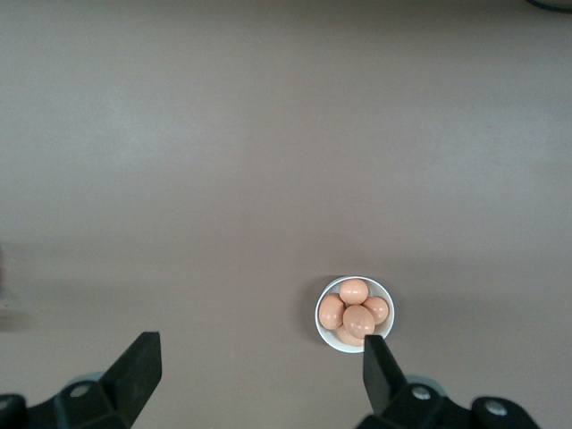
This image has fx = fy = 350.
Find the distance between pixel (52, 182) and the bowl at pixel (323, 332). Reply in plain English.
Around 47.4 centimetres.

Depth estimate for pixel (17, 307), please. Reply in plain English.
The camera is 54.9 centimetres from pixel (17, 307).

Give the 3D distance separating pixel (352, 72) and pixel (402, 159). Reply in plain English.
About 15.2 centimetres apart.

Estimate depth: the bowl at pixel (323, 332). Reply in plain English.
52.0 centimetres, roughly.

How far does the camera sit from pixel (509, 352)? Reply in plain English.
I'd estimate 57.3 centimetres.

